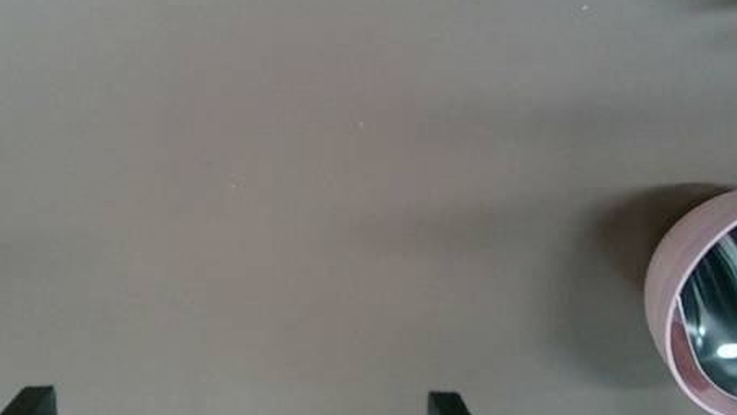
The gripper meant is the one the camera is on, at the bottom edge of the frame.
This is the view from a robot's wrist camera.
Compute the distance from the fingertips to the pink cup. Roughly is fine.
445 millimeters.
